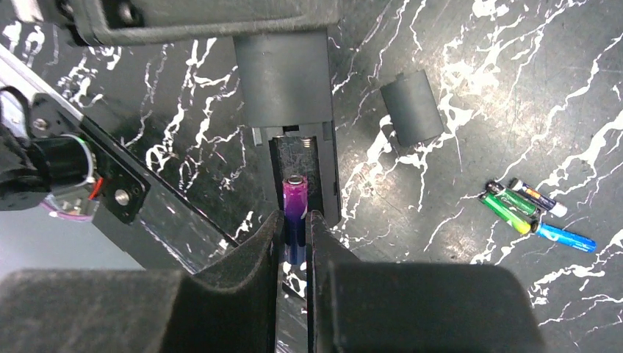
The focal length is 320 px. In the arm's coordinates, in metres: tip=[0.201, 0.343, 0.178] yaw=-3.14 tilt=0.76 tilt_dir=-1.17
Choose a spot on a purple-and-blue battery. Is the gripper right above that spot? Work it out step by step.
Purple-and-blue battery: pixel (294, 184)
Going straight down, the gripper lands at: (361, 168)
Gap right in the picture ~ 0.004 m
Gap up in the picture ~ 0.018 m (measured parallel to the ground, though from here the point appears below the landing spot)
Picture right, in the arm's axes = (cos(yaw), sin(yaw)) = (cos(-3.14), sin(-3.14)) = (-1.000, -0.002)
Picture up, in the arm's axes = (-sin(yaw), cos(yaw)) = (0.002, -1.000)
Move = gap right * picture right + gap up * picture up = 0.004 * (-1.000, -0.002) + 0.018 * (0.002, -1.000) = (-0.004, -0.018) m
Target = tip + move = (0.201, 0.343) + (-0.004, -0.018) = (0.197, 0.325) m
Distance to move = sqrt((-0.004)**2 + (-0.018)**2) = 0.018 m
Lined up (within 0.02 m)? 0.018 < 0.02, so yes
